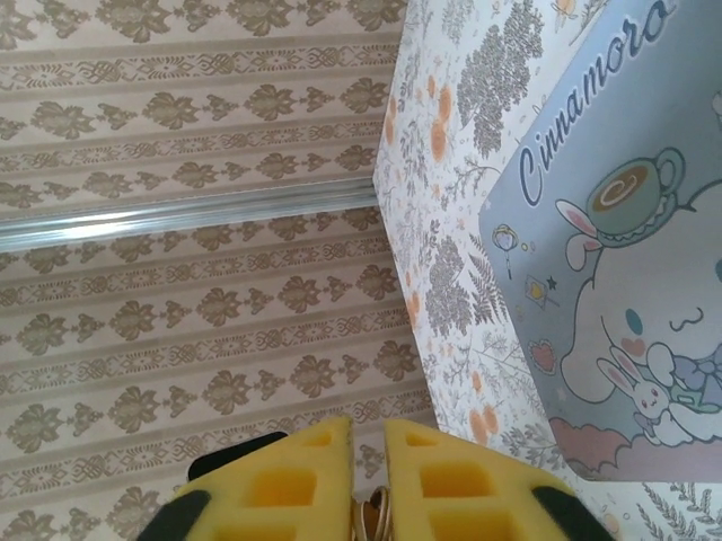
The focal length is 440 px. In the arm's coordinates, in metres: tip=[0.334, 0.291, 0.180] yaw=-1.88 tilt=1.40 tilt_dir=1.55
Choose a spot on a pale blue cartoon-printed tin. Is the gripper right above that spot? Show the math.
Pale blue cartoon-printed tin: at (633, 283)
Going straight down, the gripper lands: right of the picture
Error right in the picture ≈ -0.034 m
Error up in the picture ≈ -0.002 m
Picture right, in the arm's axes = (cos(yaw), sin(yaw)) = (cos(-1.88), sin(-1.88)) = (-0.304, -0.953)
Picture up, in the arm's axes = (-sin(yaw), cos(yaw)) = (0.953, -0.304)
Move = error right * picture right + error up * picture up = -0.034 * (-0.304, -0.953) + (-0.002) * (0.953, -0.304) = (0.008, 0.033) m
New position = tip + move = (0.334, 0.291) + (0.008, 0.033) = (0.342, 0.324) m
Length of the move = sqrt(0.008^2 + 0.033^2) = 0.034 m
Lined up (within 0.02 m)? 0.034 >= 0.02, so no
